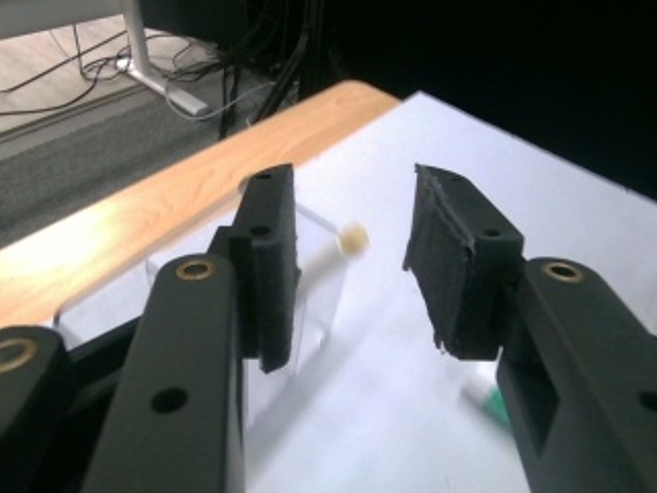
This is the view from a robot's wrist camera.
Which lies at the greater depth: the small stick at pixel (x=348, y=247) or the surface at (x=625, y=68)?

surface at (x=625, y=68)

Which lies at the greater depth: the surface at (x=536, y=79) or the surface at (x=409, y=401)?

surface at (x=536, y=79)

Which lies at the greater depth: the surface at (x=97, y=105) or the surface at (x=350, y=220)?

surface at (x=97, y=105)

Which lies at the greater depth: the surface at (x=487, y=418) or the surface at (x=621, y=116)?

surface at (x=621, y=116)

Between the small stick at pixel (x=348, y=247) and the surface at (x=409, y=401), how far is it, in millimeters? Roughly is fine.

104

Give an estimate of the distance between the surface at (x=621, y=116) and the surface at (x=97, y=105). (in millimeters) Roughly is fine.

1645

